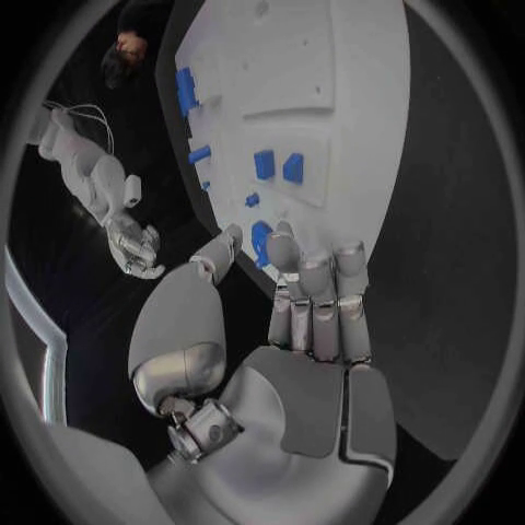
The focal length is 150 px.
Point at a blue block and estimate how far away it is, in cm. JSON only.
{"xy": [292, 170], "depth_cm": 10.9}
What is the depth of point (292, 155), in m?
0.113
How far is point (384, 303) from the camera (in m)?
0.129
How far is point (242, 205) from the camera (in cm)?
24.8
